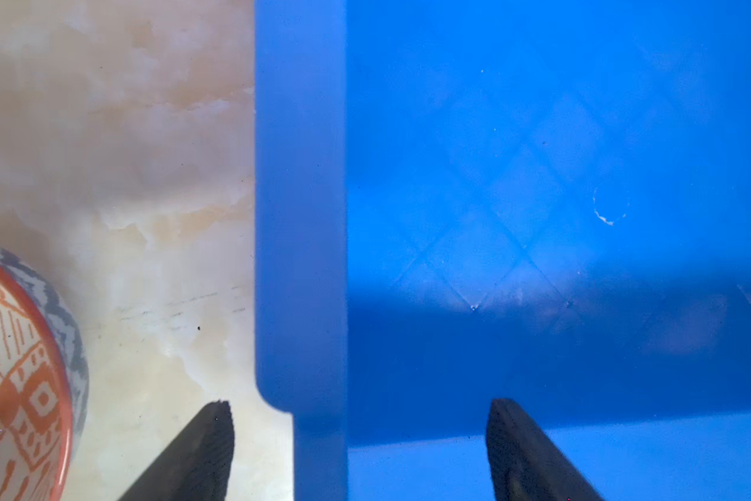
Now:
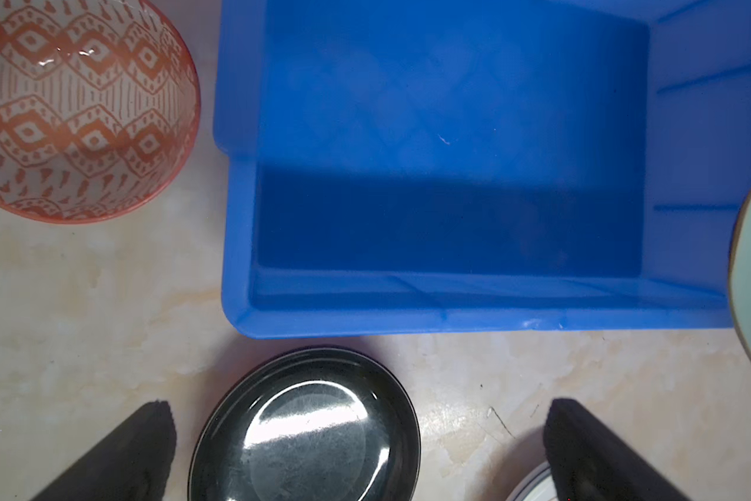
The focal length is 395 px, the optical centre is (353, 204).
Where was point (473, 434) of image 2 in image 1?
out of view
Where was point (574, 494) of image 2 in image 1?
on the gripper
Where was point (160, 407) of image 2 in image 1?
on the gripper
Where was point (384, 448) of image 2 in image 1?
out of view
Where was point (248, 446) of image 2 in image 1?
out of view
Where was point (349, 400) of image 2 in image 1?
out of view
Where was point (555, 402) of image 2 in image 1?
on the gripper
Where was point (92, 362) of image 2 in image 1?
out of view
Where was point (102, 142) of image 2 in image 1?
out of view
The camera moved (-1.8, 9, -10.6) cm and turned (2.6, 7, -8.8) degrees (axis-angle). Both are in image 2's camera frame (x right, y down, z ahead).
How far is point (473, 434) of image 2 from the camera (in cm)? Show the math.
Same point in image 1: out of view, so can't triangulate
Depth by eye ≈ 31.3 cm
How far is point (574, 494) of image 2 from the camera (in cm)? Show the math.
Same point in image 1: it moves with the camera, so can't triangulate
Depth by eye ≈ 8.4 cm
